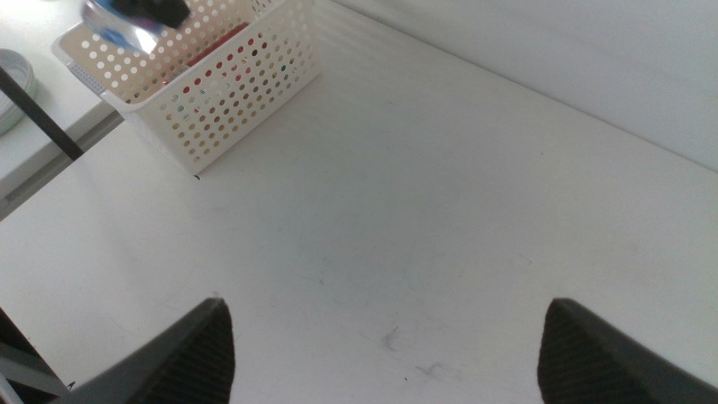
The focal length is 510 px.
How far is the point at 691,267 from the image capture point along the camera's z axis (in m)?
0.503

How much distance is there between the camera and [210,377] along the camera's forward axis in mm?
105

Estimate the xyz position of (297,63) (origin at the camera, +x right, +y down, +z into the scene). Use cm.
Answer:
(-7.0, -18.3, 65.9)

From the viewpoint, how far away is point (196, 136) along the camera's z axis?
0.595 meters

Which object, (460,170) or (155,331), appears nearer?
(155,331)

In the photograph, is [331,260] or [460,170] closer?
[331,260]

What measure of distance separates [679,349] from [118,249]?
0.589 metres

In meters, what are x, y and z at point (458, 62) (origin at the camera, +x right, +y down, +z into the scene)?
(0.146, -0.195, 0.697)

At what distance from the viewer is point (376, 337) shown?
0.500 meters

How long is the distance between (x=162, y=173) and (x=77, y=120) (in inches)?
6.93

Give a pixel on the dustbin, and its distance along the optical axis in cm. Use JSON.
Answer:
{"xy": [224, 83], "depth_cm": 58.0}

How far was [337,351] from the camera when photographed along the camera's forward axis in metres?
0.497

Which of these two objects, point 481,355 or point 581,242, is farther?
point 581,242

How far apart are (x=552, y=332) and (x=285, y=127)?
58.6 cm

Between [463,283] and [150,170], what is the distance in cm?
41.4

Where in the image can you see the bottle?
[118, 31]

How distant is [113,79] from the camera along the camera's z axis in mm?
653

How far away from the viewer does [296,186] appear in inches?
24.05

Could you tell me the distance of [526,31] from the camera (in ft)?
1.974
